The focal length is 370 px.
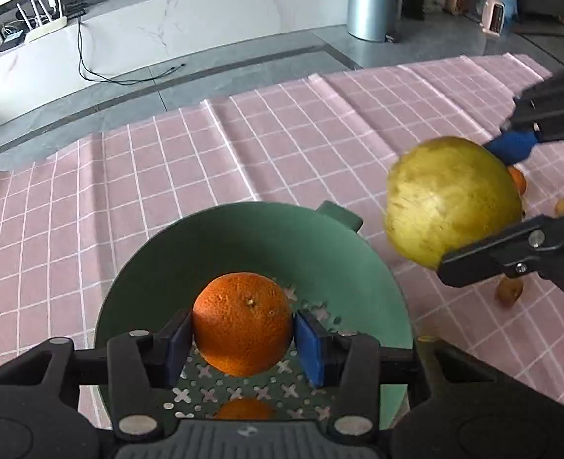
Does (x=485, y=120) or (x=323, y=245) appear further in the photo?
(x=485, y=120)

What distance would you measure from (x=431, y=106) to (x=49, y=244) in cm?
54.3

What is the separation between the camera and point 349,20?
1.567 metres

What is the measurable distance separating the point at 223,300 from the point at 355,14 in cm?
175.1

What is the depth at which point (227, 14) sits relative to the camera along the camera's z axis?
1409 mm

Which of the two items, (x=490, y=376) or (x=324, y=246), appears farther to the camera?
(x=324, y=246)

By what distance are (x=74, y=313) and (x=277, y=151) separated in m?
0.286

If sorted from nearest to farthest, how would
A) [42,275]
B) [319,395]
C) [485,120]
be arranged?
[319,395], [42,275], [485,120]

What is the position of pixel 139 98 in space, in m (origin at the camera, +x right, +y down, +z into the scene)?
(-0.535, -0.503, 1.270)

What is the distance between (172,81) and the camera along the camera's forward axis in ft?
4.372

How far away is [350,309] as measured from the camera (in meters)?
0.270

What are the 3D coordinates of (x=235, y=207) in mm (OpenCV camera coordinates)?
(-34, -16, 266)

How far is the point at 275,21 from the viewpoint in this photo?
1.532 m

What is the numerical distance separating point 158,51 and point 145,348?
159.9 centimetres

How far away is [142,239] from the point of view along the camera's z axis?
351 mm

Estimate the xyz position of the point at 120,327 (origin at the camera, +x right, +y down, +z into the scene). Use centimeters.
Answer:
(-10.7, 6.6, 22.4)

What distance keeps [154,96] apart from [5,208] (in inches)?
40.13

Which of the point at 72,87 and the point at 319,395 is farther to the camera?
the point at 72,87

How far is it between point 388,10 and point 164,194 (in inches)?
61.29

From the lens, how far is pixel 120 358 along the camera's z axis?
8.7 centimetres

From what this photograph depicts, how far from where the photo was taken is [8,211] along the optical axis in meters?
0.380

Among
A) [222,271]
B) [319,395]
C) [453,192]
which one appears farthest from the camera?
[222,271]

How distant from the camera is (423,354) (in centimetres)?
9.3
